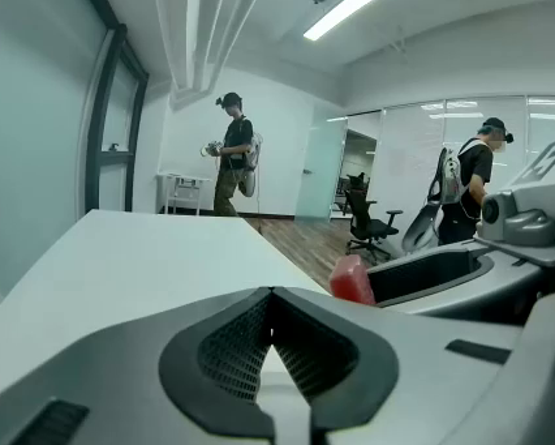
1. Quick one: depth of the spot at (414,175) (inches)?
That's 99.2 inches.
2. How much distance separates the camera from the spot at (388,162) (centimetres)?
Roughly 289.5 centimetres from the viewpoint.
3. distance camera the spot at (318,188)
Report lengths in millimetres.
It's about 3965 millimetres away.
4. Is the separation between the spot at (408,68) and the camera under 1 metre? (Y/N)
N
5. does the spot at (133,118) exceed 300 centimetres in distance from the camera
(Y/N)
N
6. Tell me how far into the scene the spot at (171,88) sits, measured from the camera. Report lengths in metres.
About 1.624 metres.
